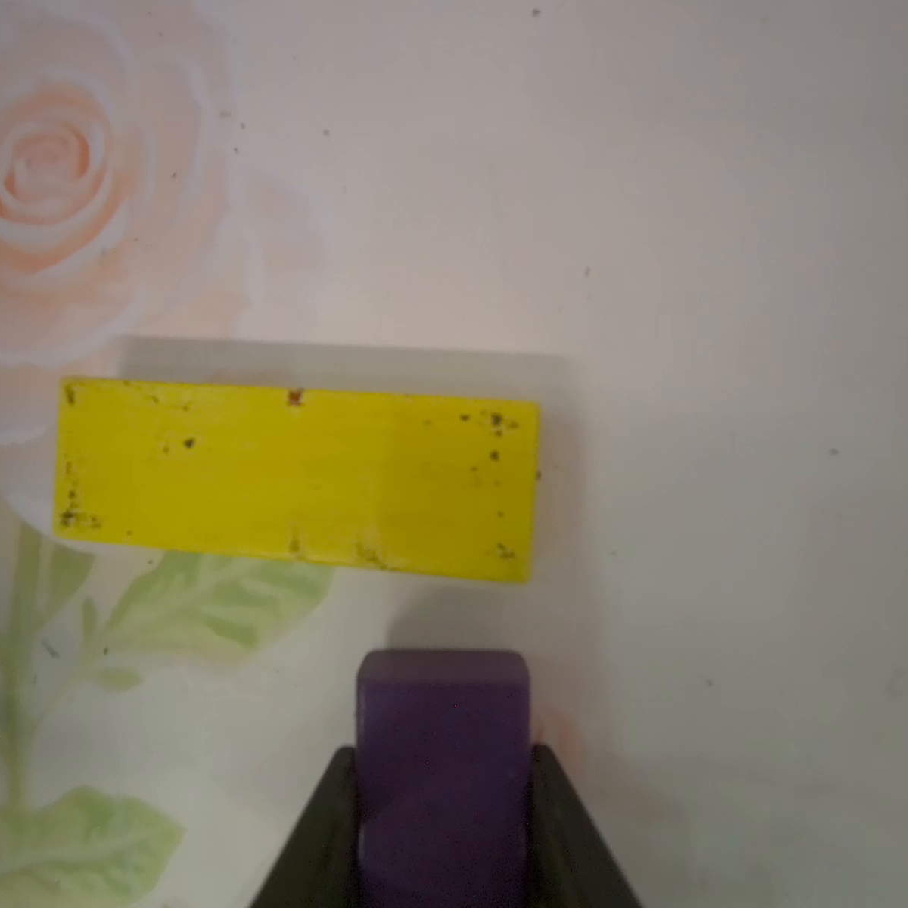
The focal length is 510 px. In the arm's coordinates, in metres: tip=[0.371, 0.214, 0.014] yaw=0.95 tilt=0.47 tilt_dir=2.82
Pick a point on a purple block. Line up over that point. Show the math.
Purple block: at (443, 754)
Spot straight below the gripper: (444, 762)
Gap right in the picture ≈ 0.001 m
Gap up in the picture ≈ 0.007 m
Picture right, in the arm's axes = (cos(yaw), sin(yaw)) = (cos(0.95), sin(0.95)) = (0.582, 0.813)
Picture up, in the arm's axes = (-sin(yaw), cos(yaw)) = (-0.813, 0.582)
Move = gap right · picture right + gap up · picture up = 0.001 · (0.582, 0.813) + 0.007 · (-0.813, 0.582) = (-0.005, 0.005) m
Target = tip + move = (0.371, 0.214) + (-0.005, 0.005) = (0.366, 0.219) m
Distance to move = √((-0.005)² + 0.005²) = 0.007 m
Lined up before the move (within 0.02 m)? 0.007 < 0.02, so yes
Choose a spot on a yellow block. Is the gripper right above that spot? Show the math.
Yellow block: at (295, 480)
Spot straight below the gripper: (444, 762)
Gap right in the picture ≈ -0.025 m
Gap up in the picture ≈ 0.049 m
Picture right, in the arm's axes = (cos(yaw), sin(yaw)) = (cos(0.95), sin(0.95)) = (0.582, 0.813)
Picture up, in the arm's axes = (-sin(yaw), cos(yaw)) = (-0.813, 0.582)
Move = gap right · picture right + gap up · picture up = -0.025 · (0.582, 0.813) + 0.049 · (-0.813, 0.582) = (-0.054, 0.008) m
Target = tip + move = (0.371, 0.214) + (-0.054, 0.008) = (0.317, 0.222) m
Distance to move = √((-0.054)² + 0.008²) = 0.055 m
Lined up (within 0.02 m)? 0.055 ≥ 0.02, so no
